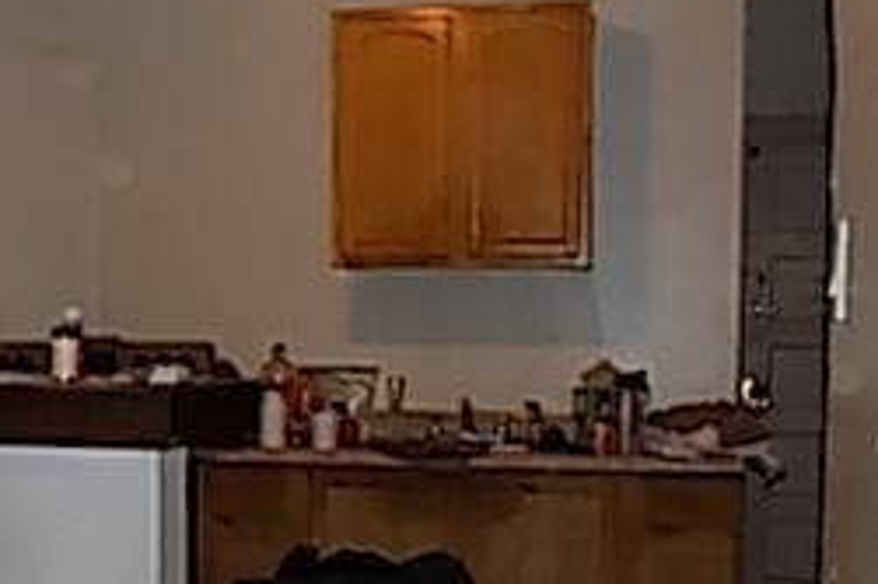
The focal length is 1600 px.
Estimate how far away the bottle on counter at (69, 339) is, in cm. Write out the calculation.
Endpoints: (68, 306), (66, 383)
Physical span ≈ 13.6 cm
Span in pixels = √((68 - 66)² + (383 - 306)²) = 77 px
Depth = focal length · physical span / span in pixels = 1600 · 13.6 / 77 = 282.6 cm
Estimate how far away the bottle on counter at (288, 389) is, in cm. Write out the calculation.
Endpoints: (280, 342), (278, 449)
Physical span ≈ 31.9 cm
Span in pixels = √((280 - 278)² + (449 - 342)²) = 107 px
Depth = focal length · physical span / span in pixels = 1600 · 31.9 / 107 = 477.0 cm
